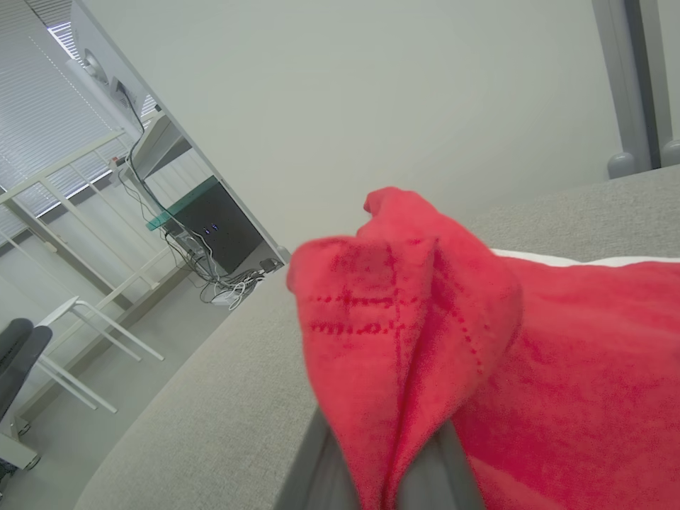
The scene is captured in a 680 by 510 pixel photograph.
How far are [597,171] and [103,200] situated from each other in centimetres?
302.6

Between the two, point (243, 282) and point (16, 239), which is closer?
point (243, 282)

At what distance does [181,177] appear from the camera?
254.3 centimetres

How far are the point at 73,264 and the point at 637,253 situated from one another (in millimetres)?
3203

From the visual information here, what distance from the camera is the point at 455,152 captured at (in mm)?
689

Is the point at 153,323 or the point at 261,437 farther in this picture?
the point at 153,323

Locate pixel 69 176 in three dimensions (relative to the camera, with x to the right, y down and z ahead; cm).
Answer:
(-188.8, -54.2, 264.2)

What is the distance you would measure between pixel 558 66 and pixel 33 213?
3.11 meters

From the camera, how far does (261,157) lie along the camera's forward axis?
38.91 inches

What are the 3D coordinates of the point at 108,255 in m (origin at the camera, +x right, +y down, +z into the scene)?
(-1.699, 0.009, 2.735)

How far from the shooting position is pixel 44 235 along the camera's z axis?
100.63 inches

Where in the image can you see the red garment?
(559, 368)

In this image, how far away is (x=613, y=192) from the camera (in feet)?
0.92

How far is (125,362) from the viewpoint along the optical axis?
2.20 meters

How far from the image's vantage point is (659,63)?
445 millimetres

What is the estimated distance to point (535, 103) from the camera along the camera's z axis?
56.2cm

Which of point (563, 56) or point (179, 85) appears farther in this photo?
point (179, 85)

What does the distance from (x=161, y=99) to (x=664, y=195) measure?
1.12 meters
